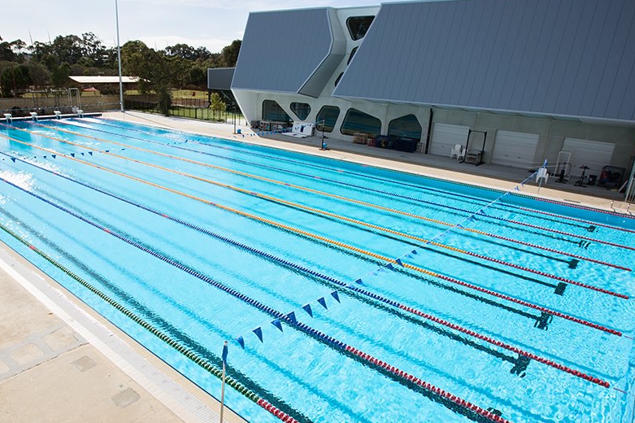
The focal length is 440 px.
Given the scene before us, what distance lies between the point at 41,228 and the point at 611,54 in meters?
19.2

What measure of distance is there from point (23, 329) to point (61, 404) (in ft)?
6.41

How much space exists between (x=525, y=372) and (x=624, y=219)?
9808mm

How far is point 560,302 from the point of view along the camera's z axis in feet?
30.5

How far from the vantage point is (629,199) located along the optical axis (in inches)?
632

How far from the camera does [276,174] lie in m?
18.0

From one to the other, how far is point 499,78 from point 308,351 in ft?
51.6

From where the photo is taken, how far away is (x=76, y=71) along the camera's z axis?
6250 centimetres

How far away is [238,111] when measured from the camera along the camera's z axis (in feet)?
124

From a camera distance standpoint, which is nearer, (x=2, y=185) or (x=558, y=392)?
(x=558, y=392)

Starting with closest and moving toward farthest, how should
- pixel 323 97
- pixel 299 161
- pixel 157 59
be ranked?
pixel 299 161, pixel 323 97, pixel 157 59

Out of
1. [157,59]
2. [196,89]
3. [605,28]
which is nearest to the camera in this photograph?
[605,28]

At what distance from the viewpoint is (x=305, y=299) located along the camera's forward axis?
28.0 feet

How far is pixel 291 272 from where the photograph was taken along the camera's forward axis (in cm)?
958

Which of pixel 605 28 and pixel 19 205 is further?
pixel 605 28

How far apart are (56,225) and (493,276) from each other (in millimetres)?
10959

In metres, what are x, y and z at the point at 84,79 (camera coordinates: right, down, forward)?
(-24.97, -14.07, 44.61)

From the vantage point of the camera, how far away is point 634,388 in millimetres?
6805

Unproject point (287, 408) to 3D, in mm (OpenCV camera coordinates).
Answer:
(-427, 2681, 5786)

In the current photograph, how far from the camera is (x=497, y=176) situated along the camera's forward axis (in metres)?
18.6

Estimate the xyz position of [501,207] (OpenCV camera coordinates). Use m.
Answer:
(6.01, -0.12, 15.24)

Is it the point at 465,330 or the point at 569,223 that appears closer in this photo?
the point at 465,330

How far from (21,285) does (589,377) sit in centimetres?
959
